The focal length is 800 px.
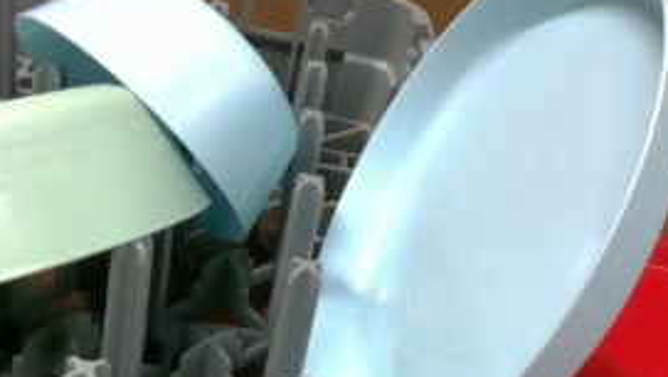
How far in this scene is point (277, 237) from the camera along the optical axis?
1.248 ft

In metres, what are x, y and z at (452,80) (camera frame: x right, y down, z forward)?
(0.049, -0.044, 0.321)

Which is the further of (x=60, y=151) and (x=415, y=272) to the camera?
(x=415, y=272)

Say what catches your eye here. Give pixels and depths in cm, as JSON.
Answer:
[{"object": "plate", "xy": [504, 218], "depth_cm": 26.9}]

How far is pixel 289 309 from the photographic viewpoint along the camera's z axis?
0.256m

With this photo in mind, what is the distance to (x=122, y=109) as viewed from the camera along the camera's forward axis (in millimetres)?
263

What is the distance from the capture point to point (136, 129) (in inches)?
10.43

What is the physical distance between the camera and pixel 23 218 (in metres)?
0.235

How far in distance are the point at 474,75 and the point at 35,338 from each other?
0.613ft

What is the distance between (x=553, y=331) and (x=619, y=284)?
1.9 centimetres

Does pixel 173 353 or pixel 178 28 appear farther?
pixel 173 353

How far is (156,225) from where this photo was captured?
25.5 centimetres

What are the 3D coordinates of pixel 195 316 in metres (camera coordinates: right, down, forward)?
(-0.054, 0.053, 0.342)

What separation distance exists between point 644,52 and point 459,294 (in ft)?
0.334

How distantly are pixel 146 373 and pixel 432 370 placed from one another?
0.360 feet

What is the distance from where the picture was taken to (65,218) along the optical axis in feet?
0.785

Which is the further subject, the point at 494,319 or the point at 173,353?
the point at 173,353

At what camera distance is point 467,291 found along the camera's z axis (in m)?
0.268
